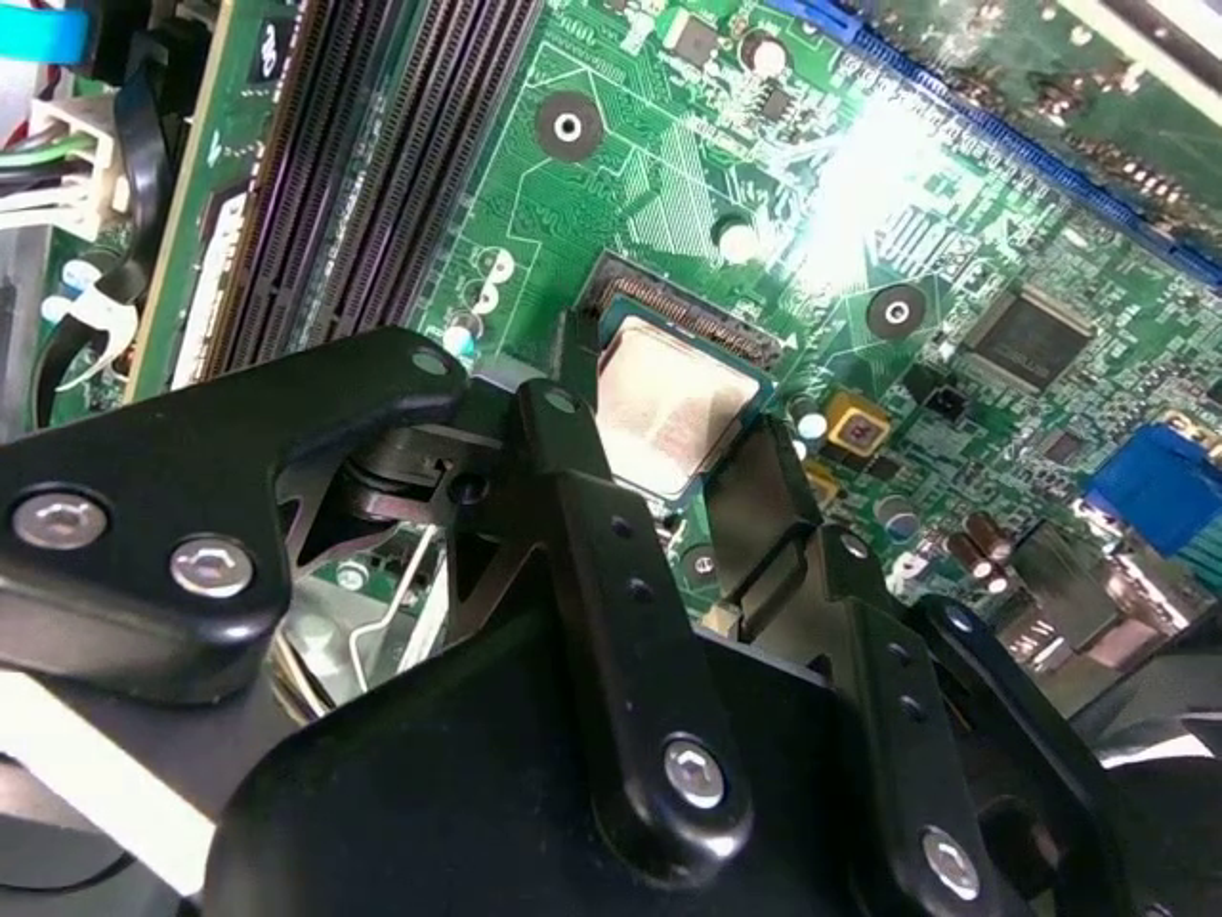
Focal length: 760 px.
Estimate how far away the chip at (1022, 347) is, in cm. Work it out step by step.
True size ≈ 1.8 cm
Edge pixels: (1004, 379), (1051, 302)
Apparent size = √((1051 − 1004)² + (379 − 302)²) = 90 px
Distance = focal length × true size ÷ apparent size = 760 × 1.8 ÷ 90 = 15.2 cm
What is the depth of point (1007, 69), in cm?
9.4
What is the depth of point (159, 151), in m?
0.106
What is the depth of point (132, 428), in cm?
7.2
